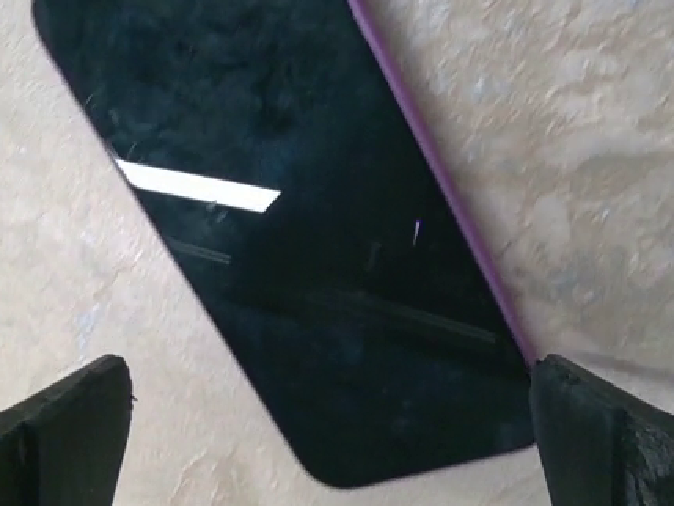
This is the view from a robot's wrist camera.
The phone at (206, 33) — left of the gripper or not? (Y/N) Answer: Y.
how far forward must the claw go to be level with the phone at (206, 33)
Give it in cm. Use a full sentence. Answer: Projected onto the approach axis, the distance from the fingertips to the phone at (206, 33) comes to 5.4 centimeters.
